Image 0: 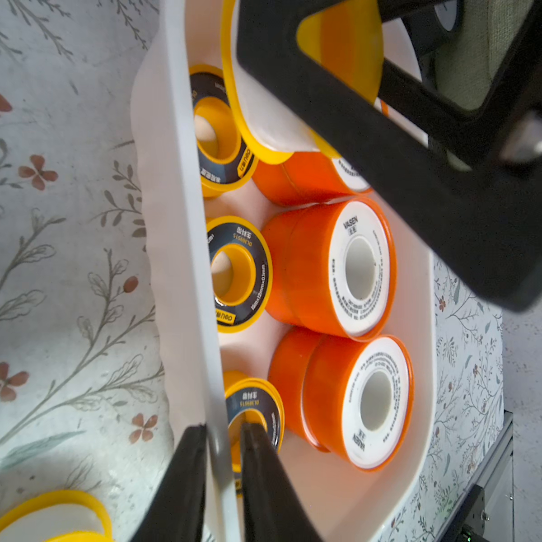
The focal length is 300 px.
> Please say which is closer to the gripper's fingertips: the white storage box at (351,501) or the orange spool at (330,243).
the orange spool
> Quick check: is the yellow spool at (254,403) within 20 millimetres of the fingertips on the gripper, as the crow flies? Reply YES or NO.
NO
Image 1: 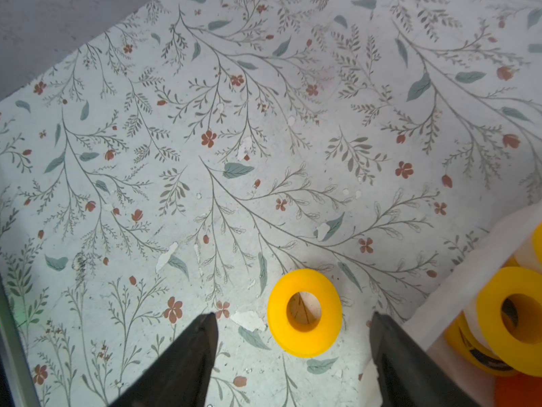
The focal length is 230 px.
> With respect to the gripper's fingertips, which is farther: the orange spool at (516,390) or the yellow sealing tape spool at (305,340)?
the orange spool
